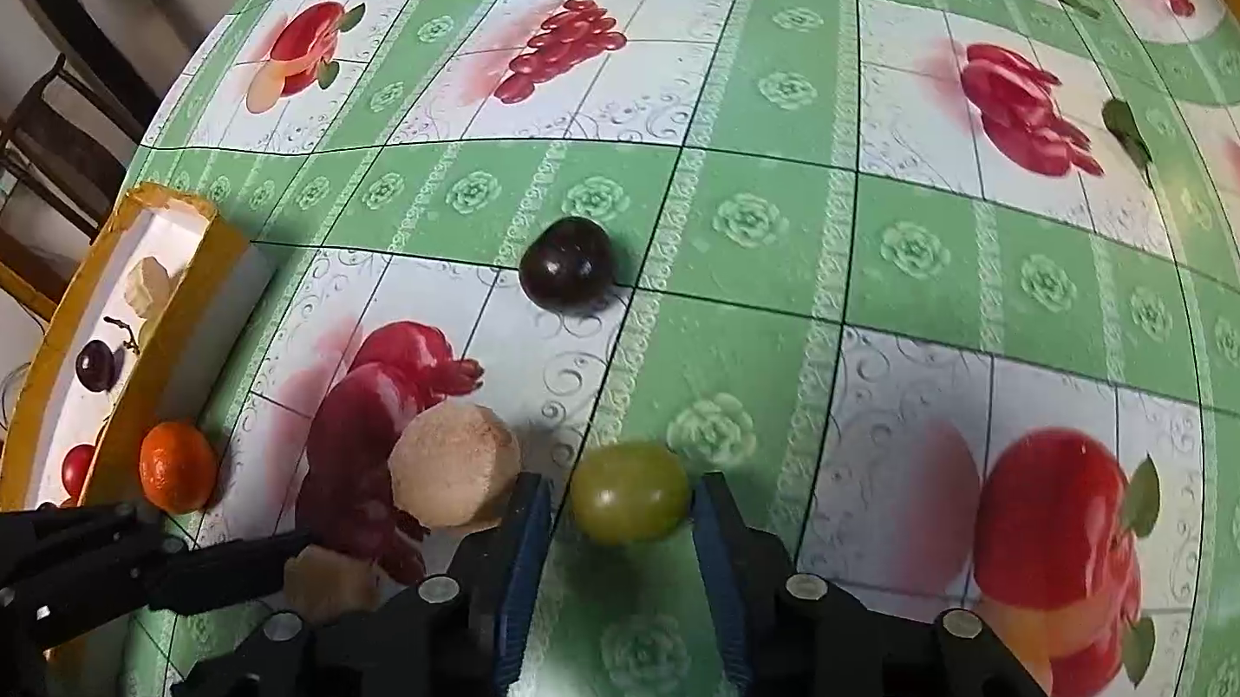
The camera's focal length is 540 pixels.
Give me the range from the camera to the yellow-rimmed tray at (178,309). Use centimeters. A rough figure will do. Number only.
16
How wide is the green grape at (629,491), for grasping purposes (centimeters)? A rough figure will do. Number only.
3
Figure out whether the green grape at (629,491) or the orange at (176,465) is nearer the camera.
green grape
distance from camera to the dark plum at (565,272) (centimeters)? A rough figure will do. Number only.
14
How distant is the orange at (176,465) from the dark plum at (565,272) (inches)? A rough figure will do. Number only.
6
